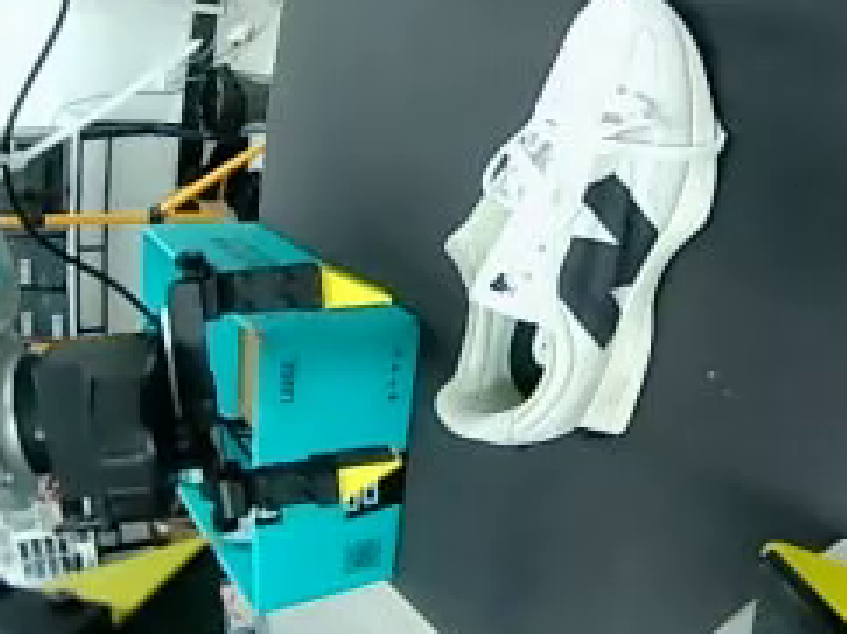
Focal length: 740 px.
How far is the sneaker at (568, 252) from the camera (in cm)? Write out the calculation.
True span ≈ 27.6 cm
Endpoints: (496, 442), (664, 4)
Apparent span = sqrt((664 - 496)^2 + (442 - 4)^2) = 469 px
Distance = focal length * true span / apparent span = 740 * 27.6 / 469 = 43.5 cm
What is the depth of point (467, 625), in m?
0.638
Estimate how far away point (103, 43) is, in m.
2.793
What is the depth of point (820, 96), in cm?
35.9
